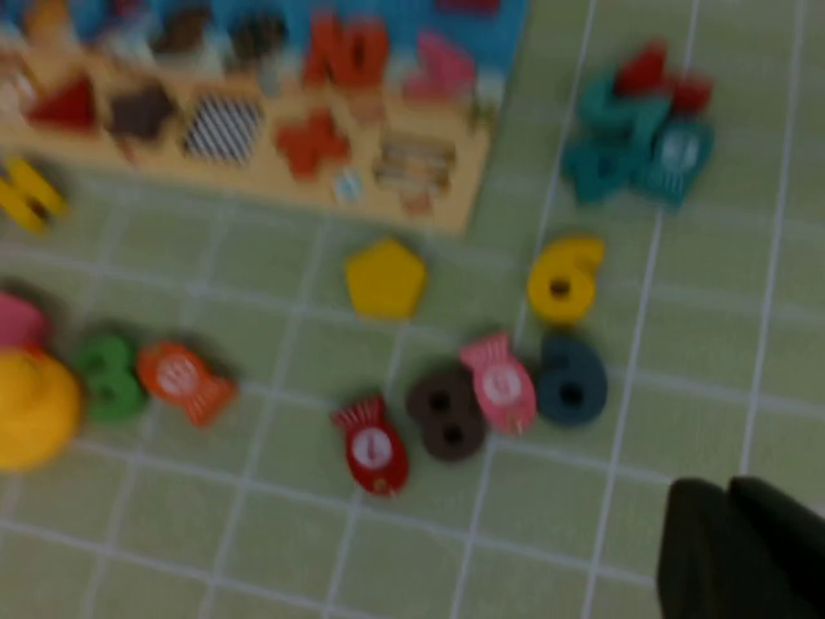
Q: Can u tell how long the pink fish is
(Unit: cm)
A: about 4 centimeters
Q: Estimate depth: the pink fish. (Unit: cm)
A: about 34 centimeters
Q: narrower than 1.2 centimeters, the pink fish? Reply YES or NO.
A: NO
